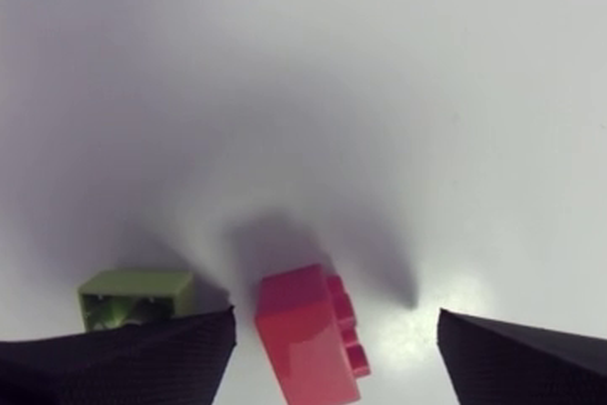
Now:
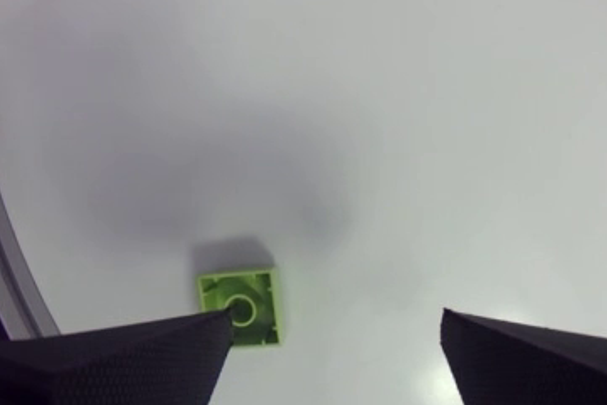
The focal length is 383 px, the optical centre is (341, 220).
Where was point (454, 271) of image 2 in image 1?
[429, 293]
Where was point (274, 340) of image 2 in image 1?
hidden
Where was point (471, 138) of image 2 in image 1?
[478, 110]
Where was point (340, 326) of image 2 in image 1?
hidden
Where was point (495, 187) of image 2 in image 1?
[500, 183]
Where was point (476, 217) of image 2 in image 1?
[469, 222]
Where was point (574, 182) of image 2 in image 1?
[597, 187]
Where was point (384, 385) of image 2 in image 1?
out of view
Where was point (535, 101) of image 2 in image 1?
[567, 73]
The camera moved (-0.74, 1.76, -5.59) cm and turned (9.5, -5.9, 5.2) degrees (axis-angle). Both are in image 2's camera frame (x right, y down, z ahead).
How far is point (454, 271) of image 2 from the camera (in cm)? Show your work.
Match in image 1: (429, 293)
Lens distortion: small
Without the rotation = (429, 293) rotated by (-9.5, 5.9, -5.2) degrees = (487, 354)
Parallax in y = 354 - 271 = 83 px
Pixels from centre = 354 - 220 = 134 px
Depth = (focal length * move down - pixels from centre * move ahead) / parallax = (383 * 1.76 - 134 * (-5.59)) / 83 = (674.08 - (-749.06)) / 83 = 1423.14 / 83 = 17.1 cm
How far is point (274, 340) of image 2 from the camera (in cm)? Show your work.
Match in image 1: hidden, so can't triangulate
Estimated depth ≈ 14.7 cm
